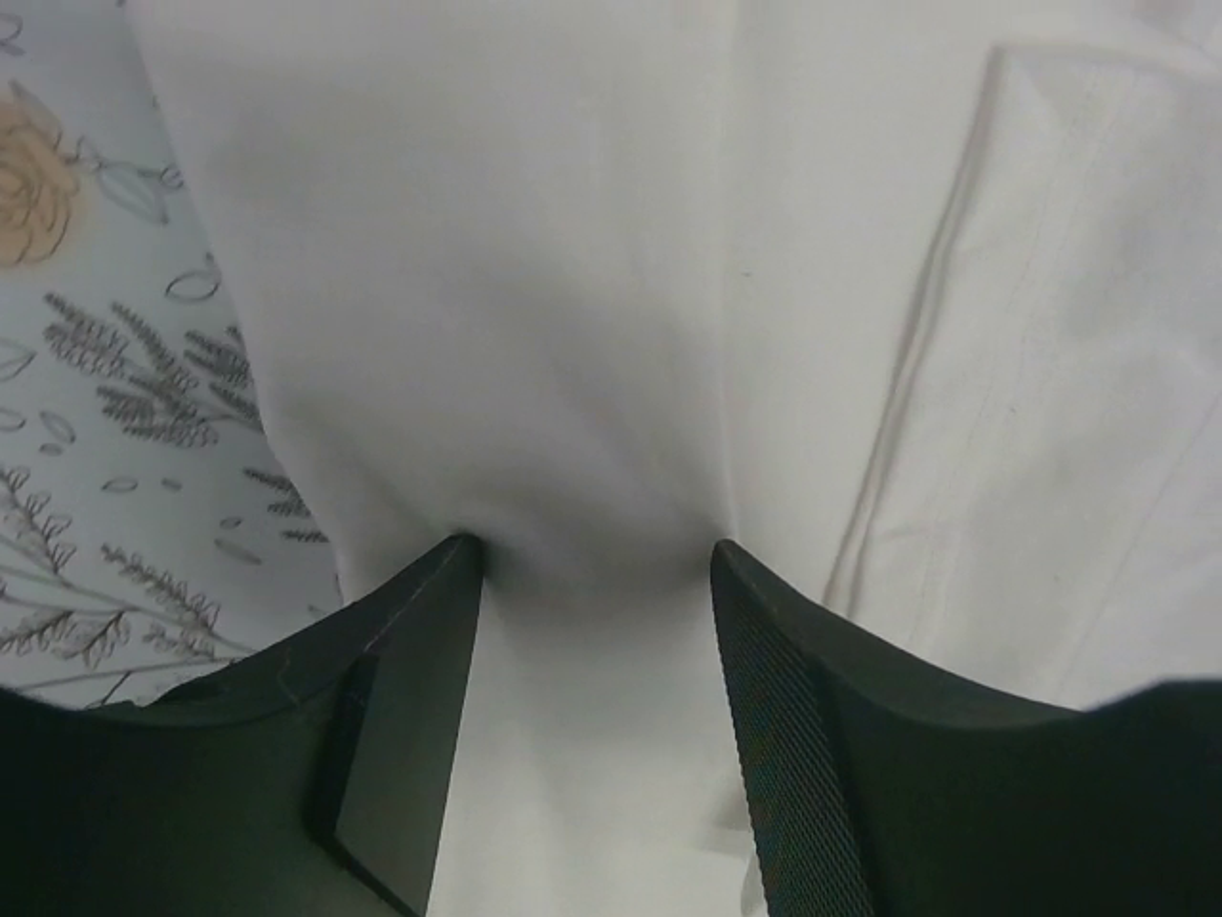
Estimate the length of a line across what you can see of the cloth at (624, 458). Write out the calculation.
Actual size ≈ 20.1 cm
Opposite edges: (281, 458), (1207, 458)
Size in the image = 1207 - 281 = 926 px
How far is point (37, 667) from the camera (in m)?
0.147
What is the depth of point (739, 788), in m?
0.180
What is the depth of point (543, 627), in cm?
15.7
